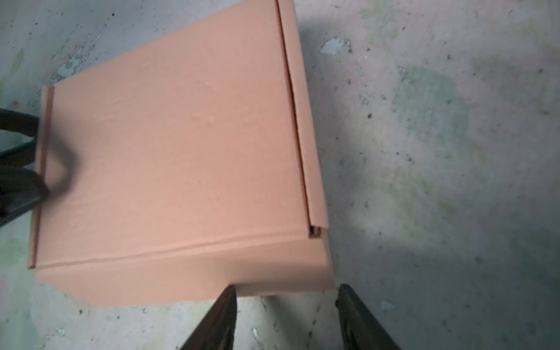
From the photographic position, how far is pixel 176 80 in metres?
0.10

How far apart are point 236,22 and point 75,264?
5.14 inches

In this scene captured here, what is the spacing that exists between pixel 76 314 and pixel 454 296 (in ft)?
0.79

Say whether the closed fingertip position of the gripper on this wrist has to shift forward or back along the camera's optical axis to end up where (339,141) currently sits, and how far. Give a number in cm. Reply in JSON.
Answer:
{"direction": "forward", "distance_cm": 1.8}

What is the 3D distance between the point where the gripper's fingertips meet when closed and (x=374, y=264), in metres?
0.05

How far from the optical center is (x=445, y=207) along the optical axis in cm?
9.6

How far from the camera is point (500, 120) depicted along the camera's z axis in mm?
95

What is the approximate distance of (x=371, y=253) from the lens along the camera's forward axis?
10.0 centimetres

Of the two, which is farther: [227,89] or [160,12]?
[160,12]

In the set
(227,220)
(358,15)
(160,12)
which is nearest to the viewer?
(227,220)

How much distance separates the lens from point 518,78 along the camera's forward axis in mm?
96

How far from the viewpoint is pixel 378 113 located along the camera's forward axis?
0.360ft

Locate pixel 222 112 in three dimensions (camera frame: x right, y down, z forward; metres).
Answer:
(-0.027, -0.029, 0.086)

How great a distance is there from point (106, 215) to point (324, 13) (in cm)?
16.2

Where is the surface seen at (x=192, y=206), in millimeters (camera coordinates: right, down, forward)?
(-38, 9, 82)

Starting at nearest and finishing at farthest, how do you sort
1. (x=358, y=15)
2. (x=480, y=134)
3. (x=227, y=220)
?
(x=227, y=220) → (x=480, y=134) → (x=358, y=15)

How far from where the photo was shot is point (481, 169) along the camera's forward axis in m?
0.09

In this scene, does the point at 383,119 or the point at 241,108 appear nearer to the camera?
the point at 241,108

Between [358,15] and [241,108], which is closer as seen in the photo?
[241,108]

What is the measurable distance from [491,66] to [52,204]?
234mm

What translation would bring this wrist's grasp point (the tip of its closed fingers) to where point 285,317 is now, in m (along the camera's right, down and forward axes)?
(0.002, 0.017, 0.012)

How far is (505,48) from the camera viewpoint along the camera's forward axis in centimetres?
9.9

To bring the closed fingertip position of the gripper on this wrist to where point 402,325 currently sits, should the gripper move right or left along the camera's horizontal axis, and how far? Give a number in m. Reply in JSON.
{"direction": "right", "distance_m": 0.057}

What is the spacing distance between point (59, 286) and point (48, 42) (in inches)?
9.37

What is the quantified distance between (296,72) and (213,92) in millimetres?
39

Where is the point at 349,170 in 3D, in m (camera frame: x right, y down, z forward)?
(0.036, -0.007, 0.109)

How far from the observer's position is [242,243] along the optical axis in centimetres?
7.3
